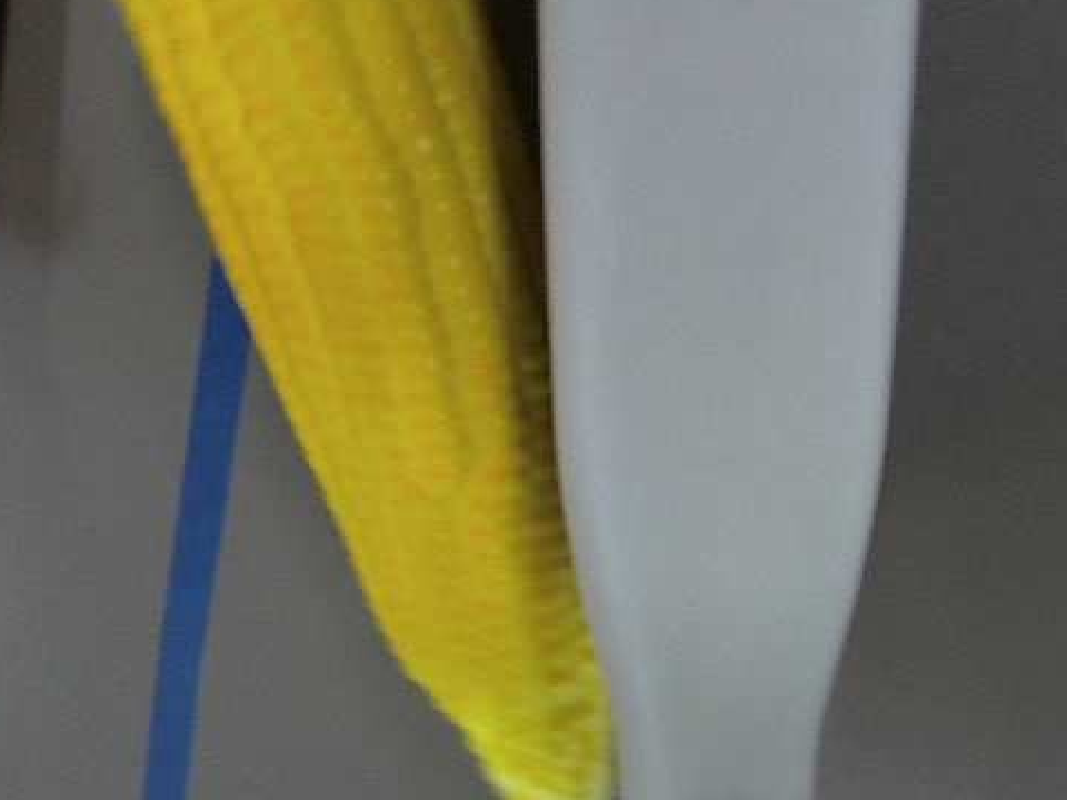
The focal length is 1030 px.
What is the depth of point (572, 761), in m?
0.16
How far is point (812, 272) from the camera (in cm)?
10.4
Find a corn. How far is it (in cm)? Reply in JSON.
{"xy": [332, 94], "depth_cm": 13.5}
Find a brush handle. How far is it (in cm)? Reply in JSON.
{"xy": [728, 87], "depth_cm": 9.9}
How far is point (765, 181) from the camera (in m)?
0.10
